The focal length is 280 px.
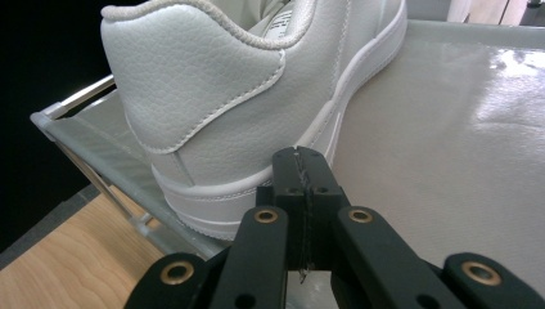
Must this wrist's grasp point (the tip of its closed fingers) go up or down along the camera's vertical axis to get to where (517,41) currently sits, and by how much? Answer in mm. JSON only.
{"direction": "up", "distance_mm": 92}

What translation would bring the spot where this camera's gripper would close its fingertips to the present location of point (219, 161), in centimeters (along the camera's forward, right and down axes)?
(-1.6, -2.7, -0.4)

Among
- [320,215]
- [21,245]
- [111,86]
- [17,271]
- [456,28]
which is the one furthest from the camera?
[21,245]

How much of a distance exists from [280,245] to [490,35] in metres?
0.258

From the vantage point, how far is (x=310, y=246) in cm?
8.0

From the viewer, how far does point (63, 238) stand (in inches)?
15.48

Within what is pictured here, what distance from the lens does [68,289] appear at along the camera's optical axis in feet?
1.104

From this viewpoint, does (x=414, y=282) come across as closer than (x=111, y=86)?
Yes

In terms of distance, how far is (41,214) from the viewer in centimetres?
104.8

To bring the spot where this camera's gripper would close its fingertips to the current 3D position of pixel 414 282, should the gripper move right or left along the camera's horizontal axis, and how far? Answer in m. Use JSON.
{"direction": "right", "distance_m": 0.017}

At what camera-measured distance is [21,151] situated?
2.983 ft

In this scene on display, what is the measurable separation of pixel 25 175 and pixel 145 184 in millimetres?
1099

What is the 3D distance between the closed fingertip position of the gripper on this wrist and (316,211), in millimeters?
35

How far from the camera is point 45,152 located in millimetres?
965

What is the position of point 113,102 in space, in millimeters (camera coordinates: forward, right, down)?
(255, -145, -47)

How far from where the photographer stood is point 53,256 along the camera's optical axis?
1.227ft

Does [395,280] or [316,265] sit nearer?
[395,280]

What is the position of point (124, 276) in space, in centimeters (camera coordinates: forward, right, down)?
(33.5, -17.9, 14.8)

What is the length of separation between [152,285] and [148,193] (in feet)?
0.372

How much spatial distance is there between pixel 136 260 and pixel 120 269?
2.1 centimetres

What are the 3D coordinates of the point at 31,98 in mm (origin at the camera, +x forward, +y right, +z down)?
(868, -753, -173)

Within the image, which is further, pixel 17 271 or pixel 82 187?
pixel 82 187

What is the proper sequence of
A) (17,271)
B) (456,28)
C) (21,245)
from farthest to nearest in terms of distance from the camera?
(21,245) > (17,271) > (456,28)

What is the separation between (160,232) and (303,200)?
334 millimetres

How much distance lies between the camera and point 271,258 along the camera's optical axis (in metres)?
0.058

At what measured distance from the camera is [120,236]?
379mm

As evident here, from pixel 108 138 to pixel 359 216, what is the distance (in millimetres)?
205
